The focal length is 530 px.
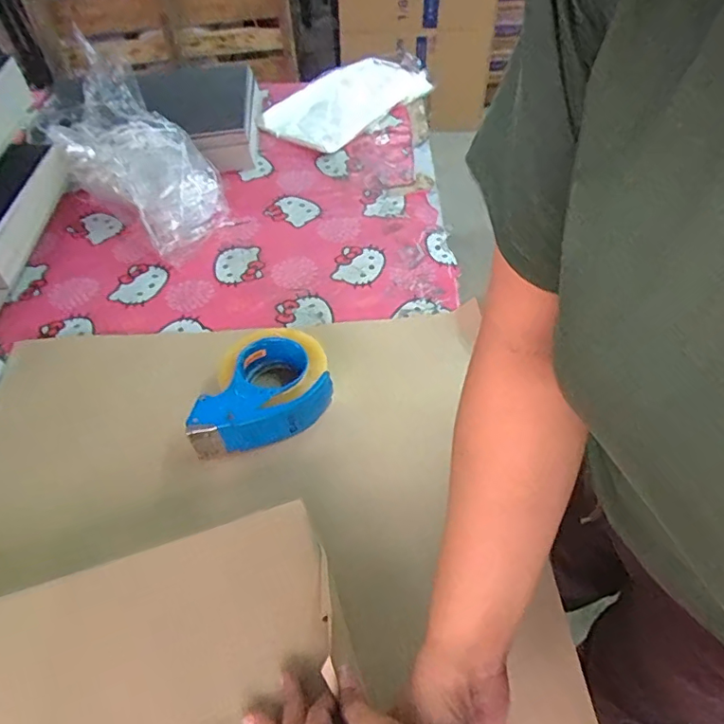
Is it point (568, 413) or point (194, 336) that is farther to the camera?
point (194, 336)

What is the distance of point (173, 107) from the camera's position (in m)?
1.046

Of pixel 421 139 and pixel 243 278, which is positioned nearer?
pixel 243 278

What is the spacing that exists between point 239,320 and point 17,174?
17.27 inches

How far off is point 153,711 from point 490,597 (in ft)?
0.863

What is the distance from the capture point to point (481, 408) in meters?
0.354

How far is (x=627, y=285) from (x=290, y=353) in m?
0.463

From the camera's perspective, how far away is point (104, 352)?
2.226 ft

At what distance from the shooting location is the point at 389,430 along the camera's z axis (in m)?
0.595

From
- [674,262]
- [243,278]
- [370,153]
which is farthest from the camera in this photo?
[370,153]

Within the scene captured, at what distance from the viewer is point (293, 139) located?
98.7 centimetres

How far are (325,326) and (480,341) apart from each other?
367 millimetres

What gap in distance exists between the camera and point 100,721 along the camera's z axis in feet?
1.278

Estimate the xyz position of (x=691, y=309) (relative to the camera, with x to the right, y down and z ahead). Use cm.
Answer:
(11.5, -1.8, 18.4)

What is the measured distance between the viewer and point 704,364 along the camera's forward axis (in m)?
0.186

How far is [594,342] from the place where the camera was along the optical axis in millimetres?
228

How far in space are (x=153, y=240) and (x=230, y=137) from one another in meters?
0.243

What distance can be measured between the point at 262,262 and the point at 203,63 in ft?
5.899

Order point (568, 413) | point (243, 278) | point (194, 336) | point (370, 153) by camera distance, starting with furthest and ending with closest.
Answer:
point (370, 153) > point (243, 278) > point (194, 336) > point (568, 413)

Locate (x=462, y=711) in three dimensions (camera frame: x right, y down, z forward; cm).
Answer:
(6.6, 22.7, 34.3)

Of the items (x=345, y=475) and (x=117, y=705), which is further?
(x=345, y=475)

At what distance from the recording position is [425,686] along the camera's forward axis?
35.1 centimetres

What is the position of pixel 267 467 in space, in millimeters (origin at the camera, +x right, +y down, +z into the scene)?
(-103, 115, 574)
